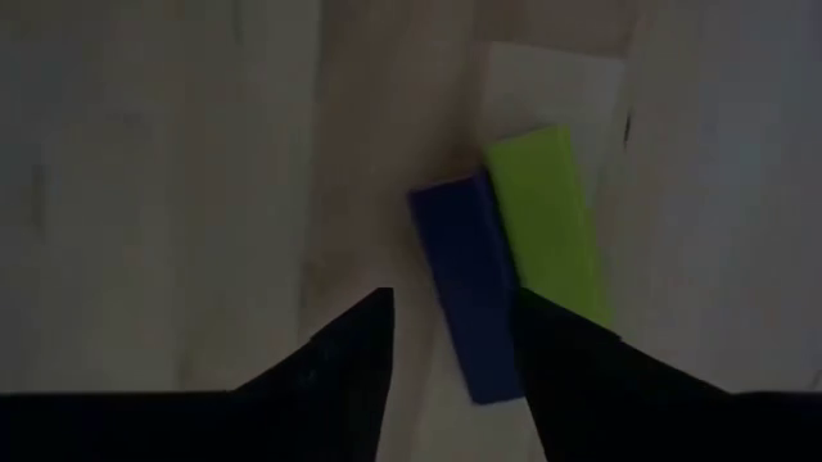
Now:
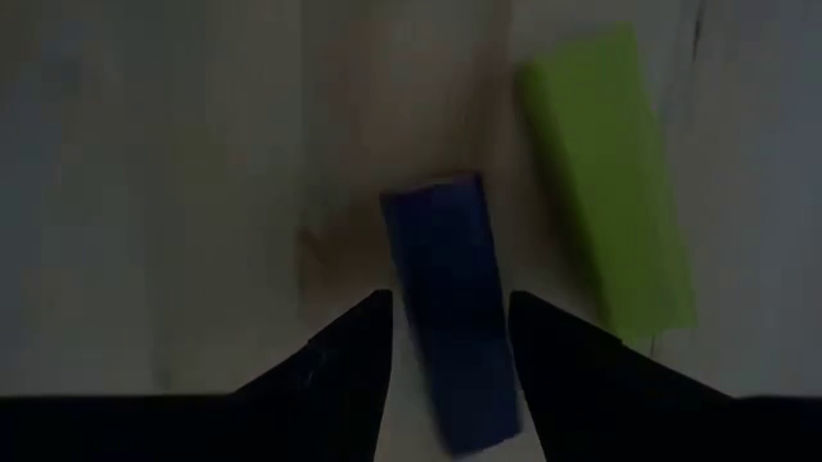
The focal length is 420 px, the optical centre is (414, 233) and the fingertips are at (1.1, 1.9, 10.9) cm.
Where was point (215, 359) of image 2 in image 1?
[227, 354]
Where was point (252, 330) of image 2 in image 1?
[259, 332]
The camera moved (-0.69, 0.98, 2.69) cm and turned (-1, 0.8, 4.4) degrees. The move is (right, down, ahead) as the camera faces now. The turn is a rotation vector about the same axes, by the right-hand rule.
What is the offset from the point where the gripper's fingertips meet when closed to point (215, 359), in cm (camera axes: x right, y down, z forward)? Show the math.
In image 1: (227, 354)
Lens distortion: small
With the camera's turn undone = (227, 354) rotated by (1, -0.8, -4.4) degrees = (231, 361)
Parallax in x = 231 - 215 = 16 px
Pixels from centre = 231 - 414 = -183 px
Depth = (focal length * move right - pixels from centre * move ahead) / parallax = (420 * (-0.69) - (-183) * 2.69) / 16 = (-289.8 - (-492.27)) / 16 = 202.47 / 16 = 12.7 cm
Right of the camera = (x - centre x) * depth / focal length = (215 - 414) * 12.7 / 420 = -6.0 cm
Down from the camera = (y - centre y) * depth / focal length = (359 - 233) * 12.7 / 420 = 3.8 cm
Offset = (right, down, depth) - fingertips = (-6.0, 3.8, 12.7) - (1.1, 1.9, 10.9) = (-7.1, 1.9, 1.8) cm
Would closing now pinch that exact spot? no
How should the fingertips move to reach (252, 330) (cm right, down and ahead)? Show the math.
In image 1: (259, 332)
Lens distortion: small
With the camera's turn undone = (259, 332) rotated by (1, -0.8, -4.4) degrees = (261, 337)
Parallax in x = 261 - 252 = 9 px, too small to triangulate
Depth: about 12.7 cm
Right of the camera = (x - centre x) * depth / focal length = (252 - 414) * 12.7 / 420 = -4.9 cm
Down from the camera = (y - centre y) * depth / focal length = (330 - 233) * 12.7 / 420 = 2.9 cm
Offset = (right, down, depth) - fingertips = (-4.9, 2.9, 12.7) - (1.1, 1.9, 10.9) = (-6.0, 1.0, 1.8) cm
Would closing now pinch that exact spot? no
